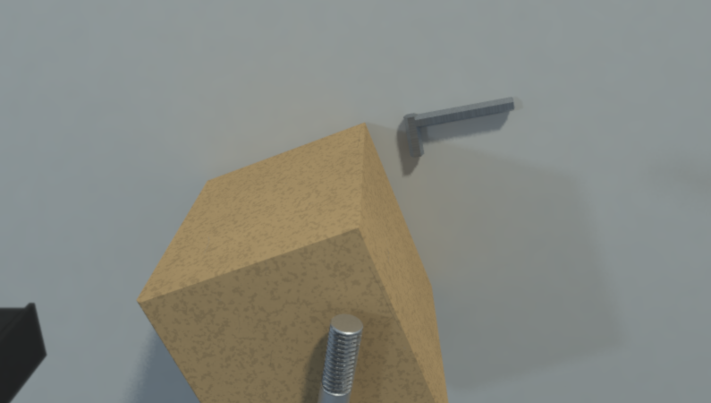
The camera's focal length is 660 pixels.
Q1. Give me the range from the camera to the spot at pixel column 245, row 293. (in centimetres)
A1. 19.8

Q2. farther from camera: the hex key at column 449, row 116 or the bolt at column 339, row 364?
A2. hex key

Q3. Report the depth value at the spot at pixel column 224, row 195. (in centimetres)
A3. 25.8

